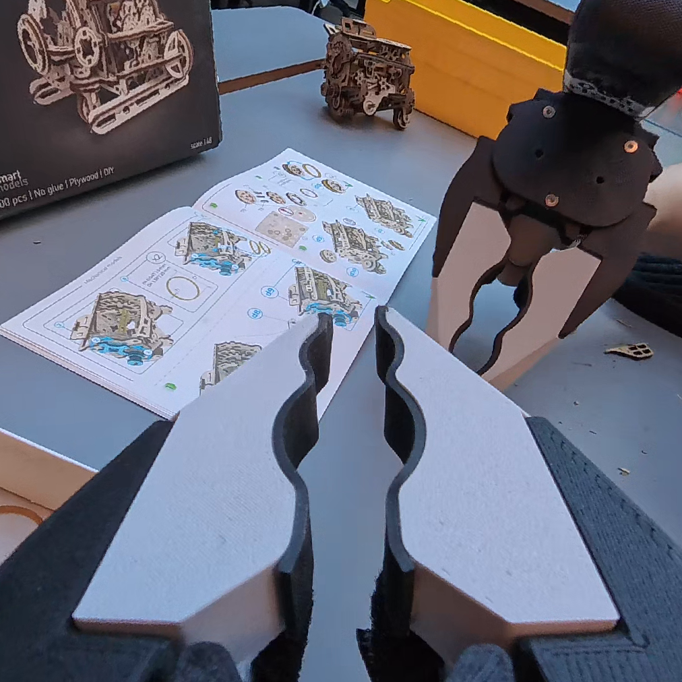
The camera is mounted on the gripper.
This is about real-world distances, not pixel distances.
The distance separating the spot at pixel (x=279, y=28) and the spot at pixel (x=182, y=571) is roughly 84.1 centimetres.
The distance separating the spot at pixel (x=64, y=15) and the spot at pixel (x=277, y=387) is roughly 27.6 centimetres.
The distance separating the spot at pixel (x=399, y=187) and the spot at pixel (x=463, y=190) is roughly 23.2 centimetres.
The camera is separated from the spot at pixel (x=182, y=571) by 6.9 centimetres.
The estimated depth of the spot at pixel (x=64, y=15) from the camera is 28.2 centimetres.
